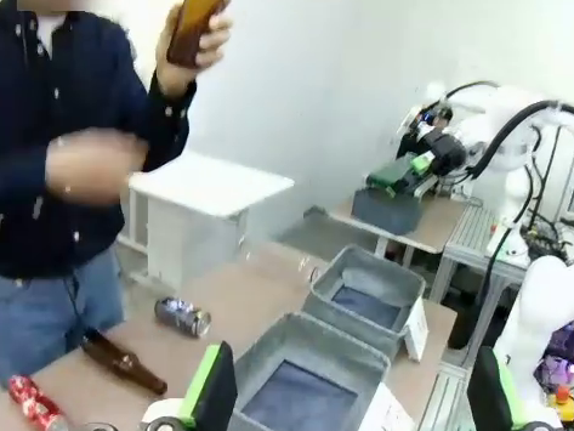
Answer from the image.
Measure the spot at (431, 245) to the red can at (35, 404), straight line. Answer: 5.8 ft
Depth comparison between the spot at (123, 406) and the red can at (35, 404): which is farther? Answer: the spot at (123, 406)
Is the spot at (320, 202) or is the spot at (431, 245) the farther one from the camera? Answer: the spot at (320, 202)
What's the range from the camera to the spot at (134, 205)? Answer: 9.6 ft
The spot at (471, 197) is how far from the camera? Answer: 9.2 ft
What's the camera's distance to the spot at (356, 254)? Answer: 3.6 ft
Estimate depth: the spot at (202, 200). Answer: 5.2 ft
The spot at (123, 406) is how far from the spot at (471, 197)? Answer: 8.8 ft
